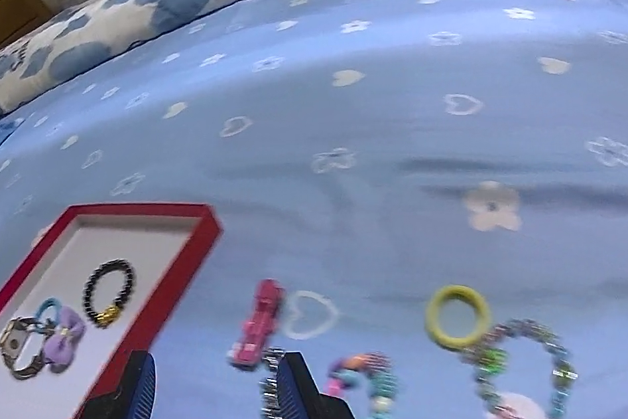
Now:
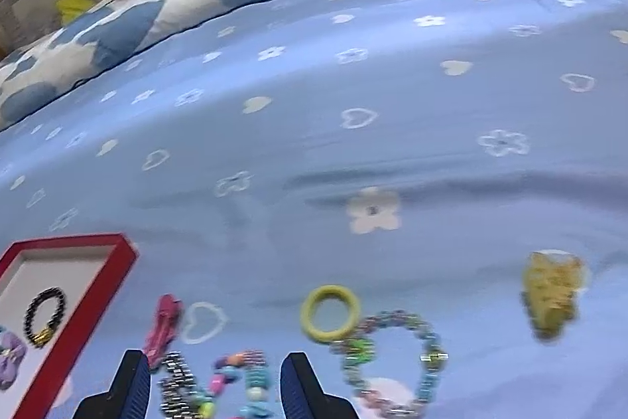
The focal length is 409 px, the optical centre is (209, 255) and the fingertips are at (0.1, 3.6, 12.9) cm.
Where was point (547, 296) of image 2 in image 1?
out of view
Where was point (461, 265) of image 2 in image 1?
[584, 278]
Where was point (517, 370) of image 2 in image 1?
out of view
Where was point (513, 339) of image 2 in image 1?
out of view
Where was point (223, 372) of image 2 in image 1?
[341, 375]
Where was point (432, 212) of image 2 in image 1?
[551, 216]
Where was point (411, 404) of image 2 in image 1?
out of view
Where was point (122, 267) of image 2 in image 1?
[206, 243]
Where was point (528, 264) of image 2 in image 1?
out of view
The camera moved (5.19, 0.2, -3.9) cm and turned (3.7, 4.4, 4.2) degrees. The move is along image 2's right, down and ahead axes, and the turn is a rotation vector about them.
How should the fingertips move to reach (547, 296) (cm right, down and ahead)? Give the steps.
Match in image 1: out of view, so can't triangulate
Estimated depth ≈ 15.6 cm
Right of the camera ≈ 17.4 cm
Down from the camera ≈ 2.1 cm
Offset = (right, down, depth) - fingertips = (17.4, 2.1, 15.6) - (0.1, 3.6, 12.9) = (17.3, -1.5, 2.7) cm
Is that point where the fingertips would close? no
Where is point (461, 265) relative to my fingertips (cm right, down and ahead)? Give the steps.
Match in image 1: (584, 278)
Lens distortion: too large to triangulate
Estimated depth ≈ 21.8 cm
Right of the camera ≈ 15.6 cm
Down from the camera ≈ 0.6 cm
Offset = (right, down, depth) - fingertips = (15.6, 0.6, 21.8) - (0.1, 3.6, 12.9) = (15.5, -3.0, 8.9) cm
Is that point where the fingertips would close? no
